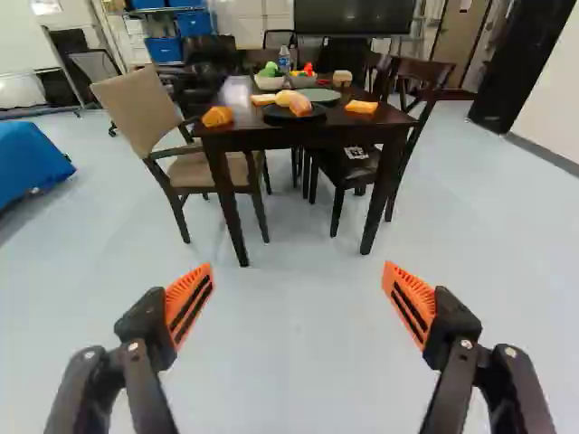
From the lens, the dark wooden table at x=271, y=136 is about 75 cm away.
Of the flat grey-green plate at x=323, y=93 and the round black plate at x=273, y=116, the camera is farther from the flat grey-green plate.
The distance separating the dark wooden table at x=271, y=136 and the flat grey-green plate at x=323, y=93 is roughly 51 cm.
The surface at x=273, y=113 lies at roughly 80 cm from the camera.
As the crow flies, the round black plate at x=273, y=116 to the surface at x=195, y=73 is 301 cm.
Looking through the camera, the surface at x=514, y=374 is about 9 cm away.
